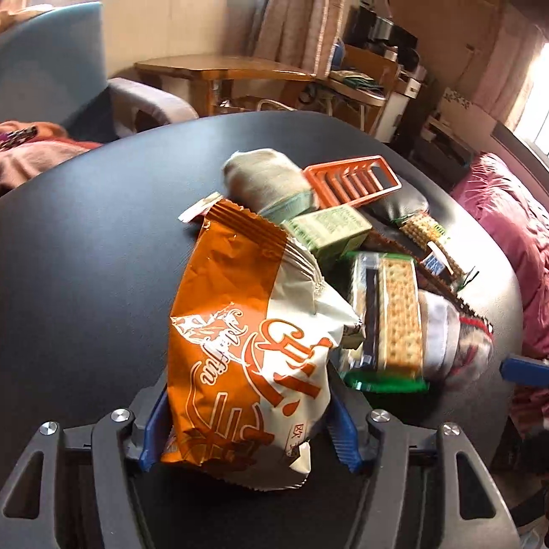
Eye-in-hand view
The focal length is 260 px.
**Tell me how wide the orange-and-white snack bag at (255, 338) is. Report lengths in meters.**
I'd estimate 0.058 m.

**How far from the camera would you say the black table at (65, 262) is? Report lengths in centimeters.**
Depth: 16.3 cm.

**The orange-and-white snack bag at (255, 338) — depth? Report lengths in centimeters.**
Estimated at 8.8 cm.

